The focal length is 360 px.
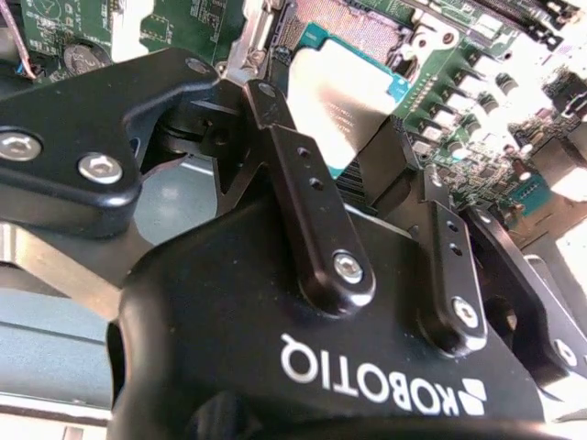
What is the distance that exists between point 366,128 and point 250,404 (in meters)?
0.146

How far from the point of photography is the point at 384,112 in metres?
0.173

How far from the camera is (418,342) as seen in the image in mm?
80

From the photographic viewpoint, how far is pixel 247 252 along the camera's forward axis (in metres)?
0.076

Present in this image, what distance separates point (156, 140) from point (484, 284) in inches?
4.74

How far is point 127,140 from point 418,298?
77 millimetres

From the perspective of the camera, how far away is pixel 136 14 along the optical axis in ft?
0.577

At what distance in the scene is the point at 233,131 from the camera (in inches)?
4.71

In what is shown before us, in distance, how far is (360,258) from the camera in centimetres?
7.9

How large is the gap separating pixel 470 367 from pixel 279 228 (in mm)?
54

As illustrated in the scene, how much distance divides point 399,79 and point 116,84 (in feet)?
0.413

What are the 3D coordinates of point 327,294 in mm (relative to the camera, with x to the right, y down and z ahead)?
(7, 16, 71)

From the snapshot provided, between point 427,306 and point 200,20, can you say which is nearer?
point 427,306

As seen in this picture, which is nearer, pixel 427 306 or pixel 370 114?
pixel 427 306

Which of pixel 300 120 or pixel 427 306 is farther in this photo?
pixel 300 120

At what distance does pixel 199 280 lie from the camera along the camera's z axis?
6.7 centimetres

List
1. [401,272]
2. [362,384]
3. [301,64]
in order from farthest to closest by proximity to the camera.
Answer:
[301,64], [401,272], [362,384]

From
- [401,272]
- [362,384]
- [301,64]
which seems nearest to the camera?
[362,384]

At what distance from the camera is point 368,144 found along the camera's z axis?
0.586 ft

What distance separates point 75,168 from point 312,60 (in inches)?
4.79

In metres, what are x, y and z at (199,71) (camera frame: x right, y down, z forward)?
(-0.029, -0.044, 0.112)

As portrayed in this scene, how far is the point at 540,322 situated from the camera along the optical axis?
0.343 feet

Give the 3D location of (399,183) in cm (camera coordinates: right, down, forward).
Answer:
(4.3, -1.2, 14.7)
